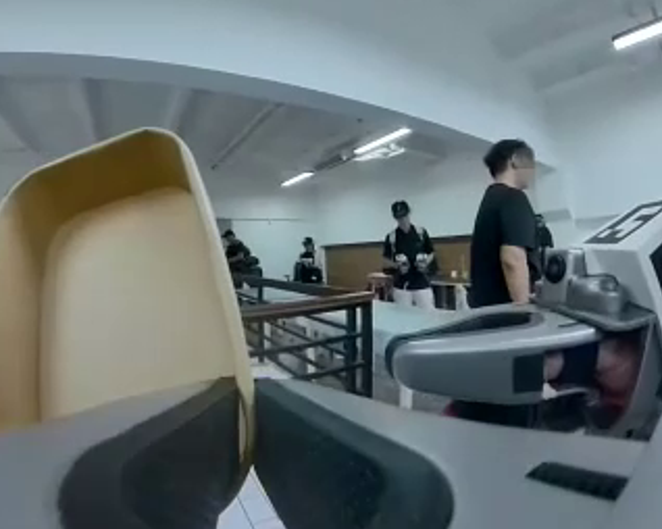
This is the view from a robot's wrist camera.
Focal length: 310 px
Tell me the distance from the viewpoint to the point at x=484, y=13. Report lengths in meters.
~2.55 m
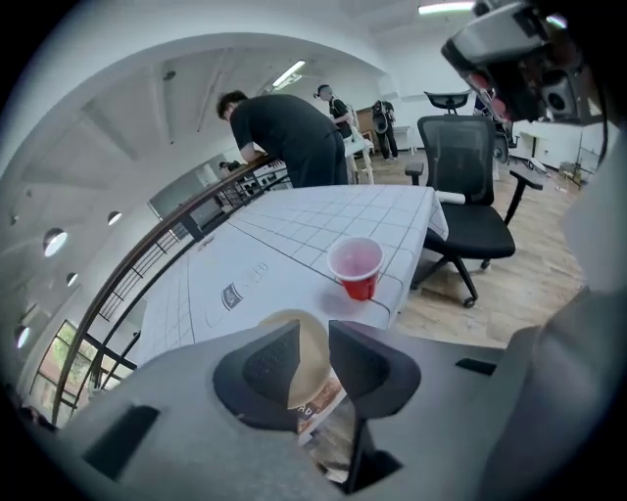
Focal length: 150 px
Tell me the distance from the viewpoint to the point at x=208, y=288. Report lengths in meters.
~0.38 m
